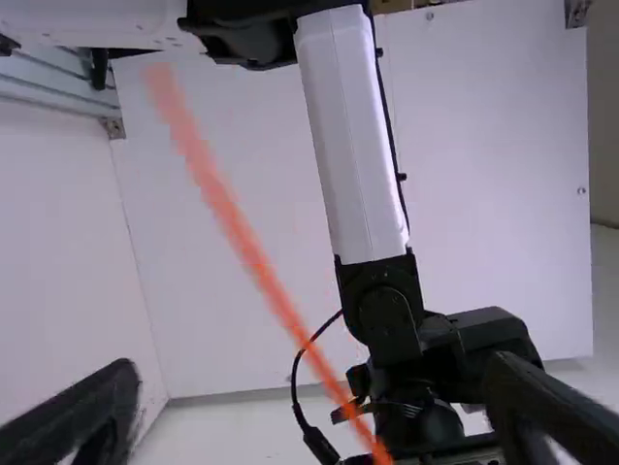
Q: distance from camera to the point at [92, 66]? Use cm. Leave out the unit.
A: 71.3
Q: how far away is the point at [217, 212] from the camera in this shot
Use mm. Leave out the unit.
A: 828
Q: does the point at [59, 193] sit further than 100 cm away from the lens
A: no
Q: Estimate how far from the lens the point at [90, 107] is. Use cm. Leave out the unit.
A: 70.2
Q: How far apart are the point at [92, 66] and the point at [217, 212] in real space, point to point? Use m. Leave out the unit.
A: 0.358
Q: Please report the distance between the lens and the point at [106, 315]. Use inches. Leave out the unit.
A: 28.4
